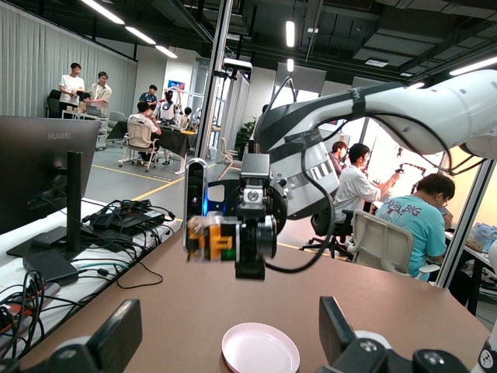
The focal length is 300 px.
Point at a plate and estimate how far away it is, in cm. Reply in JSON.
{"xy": [258, 347], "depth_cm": 73.6}
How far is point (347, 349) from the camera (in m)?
0.107
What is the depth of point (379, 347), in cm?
10.1
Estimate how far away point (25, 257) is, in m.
0.875
